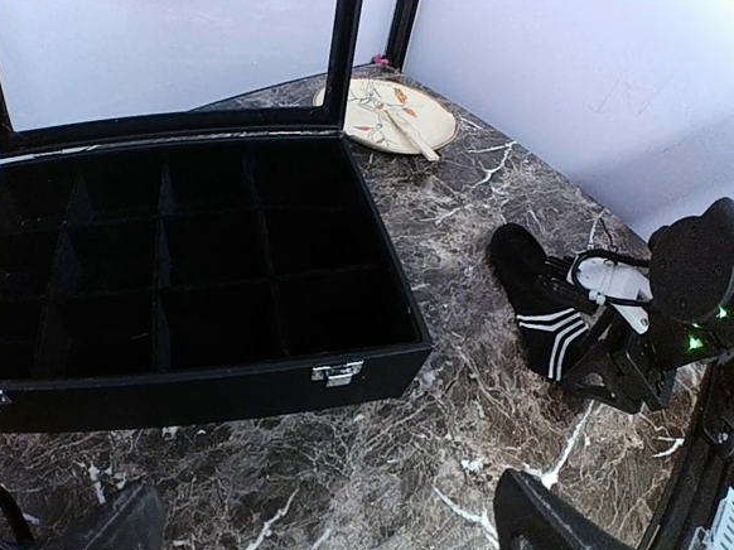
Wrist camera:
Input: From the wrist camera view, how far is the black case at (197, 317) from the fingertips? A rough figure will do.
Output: 24 cm
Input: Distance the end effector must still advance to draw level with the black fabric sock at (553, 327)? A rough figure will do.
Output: 26 cm
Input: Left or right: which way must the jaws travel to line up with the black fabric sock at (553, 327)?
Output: right
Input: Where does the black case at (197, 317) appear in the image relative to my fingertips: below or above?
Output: above
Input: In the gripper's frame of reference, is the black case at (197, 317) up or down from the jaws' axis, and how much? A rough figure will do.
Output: down: 7 cm
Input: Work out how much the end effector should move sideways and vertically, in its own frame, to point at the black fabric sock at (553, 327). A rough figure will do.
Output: right: 22 cm, down: 11 cm
